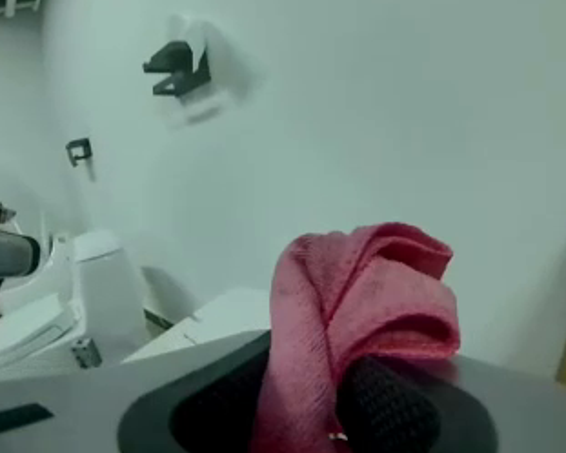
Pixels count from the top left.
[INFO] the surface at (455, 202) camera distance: 0.39 m
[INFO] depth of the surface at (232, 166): 0.67 m
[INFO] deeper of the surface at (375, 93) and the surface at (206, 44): the surface at (206, 44)
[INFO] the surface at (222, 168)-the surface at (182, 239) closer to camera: the surface at (222, 168)
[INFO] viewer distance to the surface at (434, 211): 0.42 m
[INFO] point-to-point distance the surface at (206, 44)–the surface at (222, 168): 0.31 m
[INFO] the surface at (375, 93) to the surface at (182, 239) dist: 0.76 m
